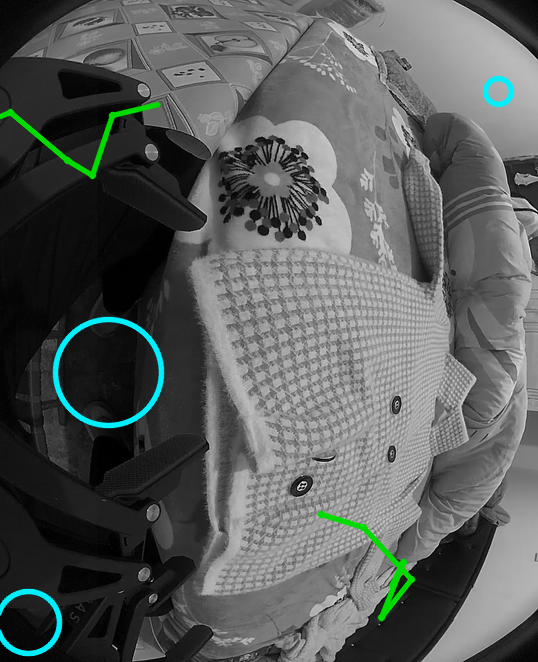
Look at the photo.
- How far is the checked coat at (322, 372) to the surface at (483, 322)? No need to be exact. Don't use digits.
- twenty-two inches
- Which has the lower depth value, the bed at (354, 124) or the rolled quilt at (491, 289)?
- the bed
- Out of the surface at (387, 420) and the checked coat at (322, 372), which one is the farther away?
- the surface at (387, 420)
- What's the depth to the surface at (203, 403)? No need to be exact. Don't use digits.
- eight inches
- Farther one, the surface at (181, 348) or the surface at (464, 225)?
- the surface at (464, 225)
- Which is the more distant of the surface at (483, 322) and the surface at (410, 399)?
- the surface at (483, 322)
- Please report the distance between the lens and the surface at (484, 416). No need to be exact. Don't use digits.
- eighteen inches
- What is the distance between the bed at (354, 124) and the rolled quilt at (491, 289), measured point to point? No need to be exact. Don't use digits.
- twenty inches
